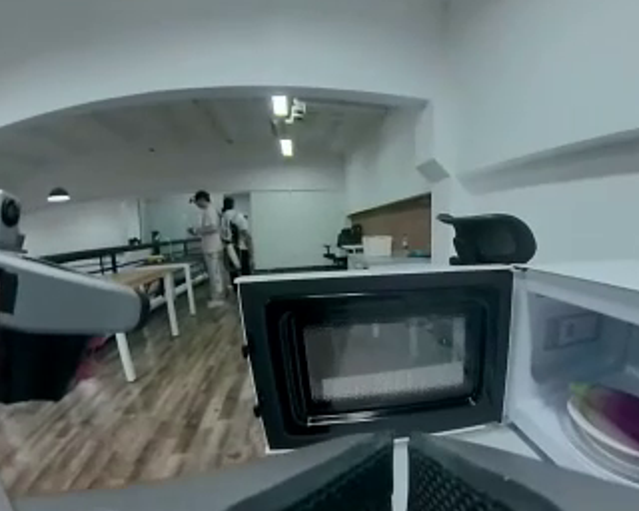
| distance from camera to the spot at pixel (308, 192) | 5.486 m |
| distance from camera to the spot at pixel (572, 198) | 1.217 m |
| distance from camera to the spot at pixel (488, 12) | 1.614 m |
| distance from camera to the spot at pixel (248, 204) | 5.513 m |
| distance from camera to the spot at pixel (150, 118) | 4.796 m |
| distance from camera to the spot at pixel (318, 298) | 0.362 m |
